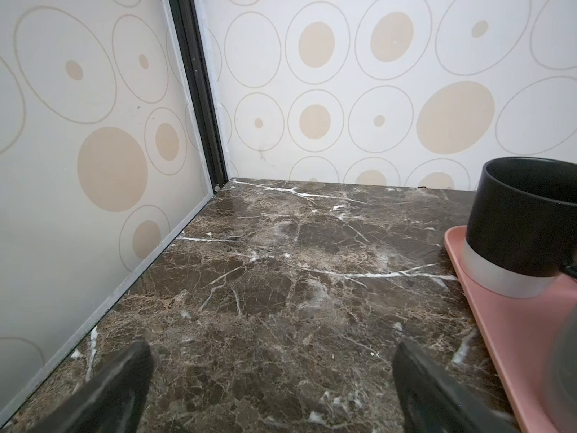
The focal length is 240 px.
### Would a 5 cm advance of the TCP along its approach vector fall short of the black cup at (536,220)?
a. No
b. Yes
b

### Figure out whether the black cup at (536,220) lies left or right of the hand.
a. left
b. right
b

